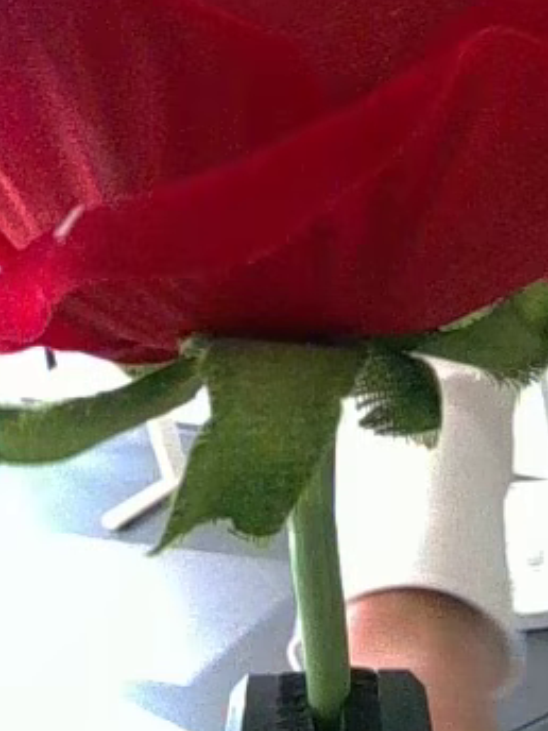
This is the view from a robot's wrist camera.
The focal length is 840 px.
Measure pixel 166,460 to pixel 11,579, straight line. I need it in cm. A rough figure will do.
About 61 centimetres.
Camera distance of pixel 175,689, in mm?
About 1925 millimetres.
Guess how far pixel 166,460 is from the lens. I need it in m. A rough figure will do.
About 2.90 metres.
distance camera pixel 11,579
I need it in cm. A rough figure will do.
About 260 centimetres.
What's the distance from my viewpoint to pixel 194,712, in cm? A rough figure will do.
About 183 centimetres.
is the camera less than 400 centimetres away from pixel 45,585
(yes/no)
Yes.
